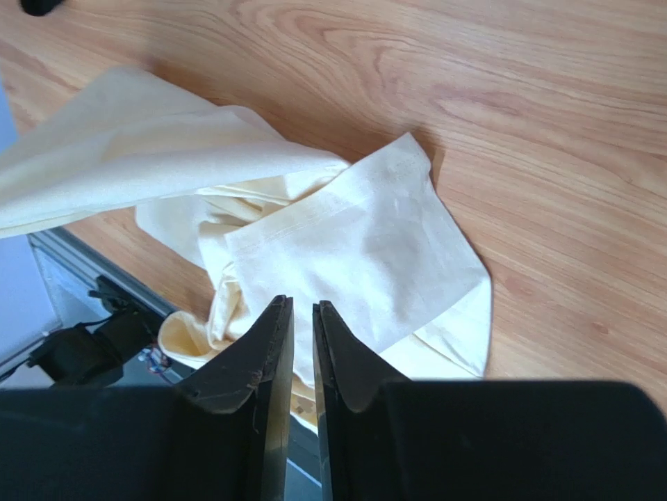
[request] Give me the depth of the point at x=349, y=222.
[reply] roughly 295 millimetres
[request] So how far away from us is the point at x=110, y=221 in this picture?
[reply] roughly 561 millimetres
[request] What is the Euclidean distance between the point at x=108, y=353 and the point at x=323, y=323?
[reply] roughly 546 millimetres
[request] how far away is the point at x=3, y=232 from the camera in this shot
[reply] roughly 285 millimetres
